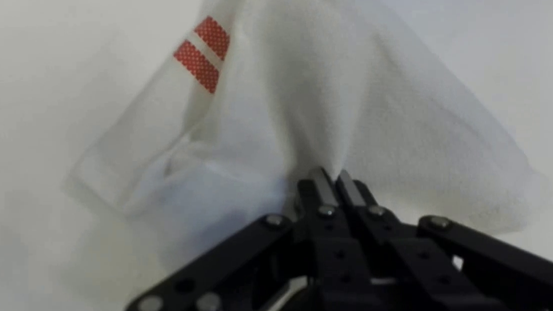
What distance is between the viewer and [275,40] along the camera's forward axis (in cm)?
16.0

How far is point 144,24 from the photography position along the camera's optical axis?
0.167 metres

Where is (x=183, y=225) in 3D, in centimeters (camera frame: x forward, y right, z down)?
(17.2, -4.4, 3.3)

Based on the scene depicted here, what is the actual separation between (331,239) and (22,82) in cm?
15.3

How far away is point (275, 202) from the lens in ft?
0.570

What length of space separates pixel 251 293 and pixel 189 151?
0.081 metres

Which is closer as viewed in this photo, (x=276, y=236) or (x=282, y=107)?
(x=276, y=236)

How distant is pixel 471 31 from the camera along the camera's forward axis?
18.4cm

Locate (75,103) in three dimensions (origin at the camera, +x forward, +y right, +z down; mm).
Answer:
(165, -93, -24)

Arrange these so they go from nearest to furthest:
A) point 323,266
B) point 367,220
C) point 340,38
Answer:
point 323,266, point 367,220, point 340,38

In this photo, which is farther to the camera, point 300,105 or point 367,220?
point 300,105

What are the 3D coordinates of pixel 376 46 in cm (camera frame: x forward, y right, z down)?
(16.1, 4.3, -4.7)

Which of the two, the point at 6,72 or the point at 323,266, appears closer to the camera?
the point at 323,266

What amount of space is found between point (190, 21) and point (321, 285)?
0.438 ft

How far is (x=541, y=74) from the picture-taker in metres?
0.188

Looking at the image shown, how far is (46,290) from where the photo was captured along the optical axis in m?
0.168

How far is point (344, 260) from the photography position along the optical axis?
0.321 ft

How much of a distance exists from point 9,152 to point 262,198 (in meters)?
0.118

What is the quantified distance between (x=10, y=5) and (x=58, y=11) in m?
0.021

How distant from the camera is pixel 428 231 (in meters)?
0.121

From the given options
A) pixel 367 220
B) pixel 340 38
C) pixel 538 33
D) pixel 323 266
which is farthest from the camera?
pixel 538 33

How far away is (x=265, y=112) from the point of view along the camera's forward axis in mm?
166

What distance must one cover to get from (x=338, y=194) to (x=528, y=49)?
0.126 m
